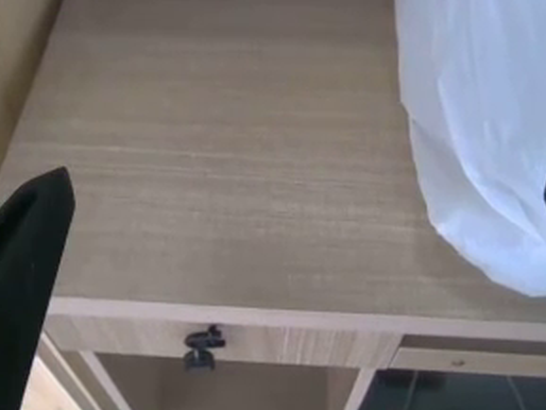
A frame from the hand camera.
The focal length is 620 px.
depth at pixel (545, 291) (inches): 15.6
pixel (316, 167) distance from lens (inches): 18.5
distance camera to pixel (161, 314) (inches): 16.0
